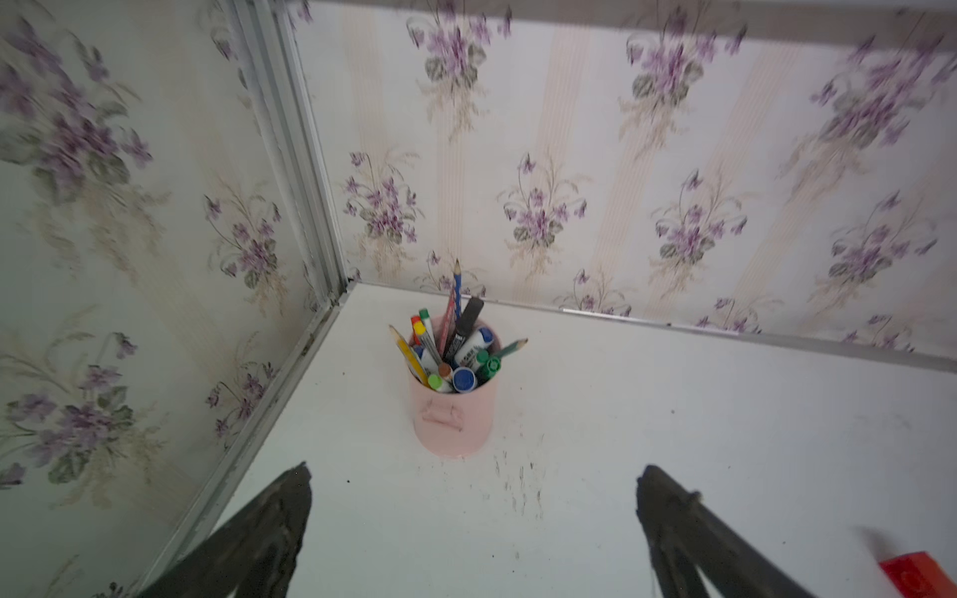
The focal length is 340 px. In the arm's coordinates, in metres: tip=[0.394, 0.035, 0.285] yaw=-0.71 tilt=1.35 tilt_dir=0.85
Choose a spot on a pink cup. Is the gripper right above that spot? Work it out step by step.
Pink cup: pixel (455, 429)
Going straight down, the gripper lands: below the picture
Error right in the picture: about -0.004 m
Error up in the picture: about 0.129 m
Picture right, in the arm's axes = (cos(yaw), sin(yaw)) = (cos(-0.71), sin(-0.71)) = (0.758, -0.652)
Picture up, in the arm's axes = (-sin(yaw), cos(yaw)) = (0.652, 0.758)
Move = error right * picture right + error up * picture up = -0.004 * (0.758, -0.652) + 0.129 * (0.652, 0.758) = (0.081, 0.100) m
Target = tip + move = (0.394, 0.035) + (0.081, 0.100) = (0.475, 0.135) m
Distance to move = sqrt(0.081^2 + 0.100^2) = 0.129 m
Lined up (within 0.02 m)? 0.129 >= 0.02, so no
